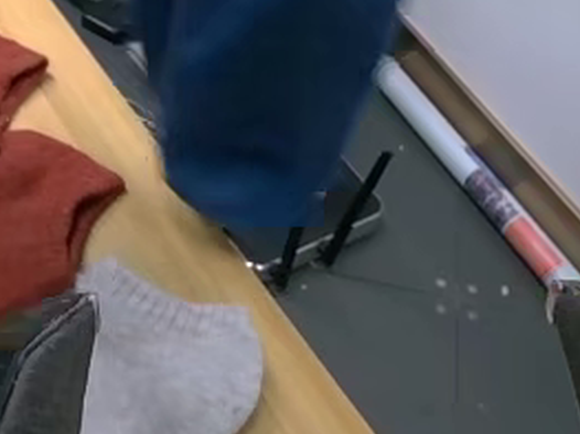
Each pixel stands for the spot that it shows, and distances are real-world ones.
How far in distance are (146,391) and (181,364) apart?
17 millimetres

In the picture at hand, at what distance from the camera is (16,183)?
1.231ft

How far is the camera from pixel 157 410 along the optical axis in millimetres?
315

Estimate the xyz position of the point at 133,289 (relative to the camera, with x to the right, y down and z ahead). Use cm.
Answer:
(-6.4, 2.9, 34.6)

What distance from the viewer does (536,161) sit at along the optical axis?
124.5 cm

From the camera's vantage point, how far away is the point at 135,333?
335 mm

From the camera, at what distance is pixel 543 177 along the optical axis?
1241 millimetres

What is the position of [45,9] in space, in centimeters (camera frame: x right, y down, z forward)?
(-13.4, -11.3, 46.4)

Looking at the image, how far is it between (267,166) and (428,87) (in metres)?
1.09

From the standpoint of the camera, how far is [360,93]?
32.2 centimetres

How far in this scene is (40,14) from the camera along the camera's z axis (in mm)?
461

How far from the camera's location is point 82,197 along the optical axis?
37.4 cm

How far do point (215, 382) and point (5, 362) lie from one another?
0.25 m

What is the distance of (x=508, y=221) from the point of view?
1.25 m

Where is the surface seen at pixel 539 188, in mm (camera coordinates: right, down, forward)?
(358, -41, 1253)

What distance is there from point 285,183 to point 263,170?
12 mm
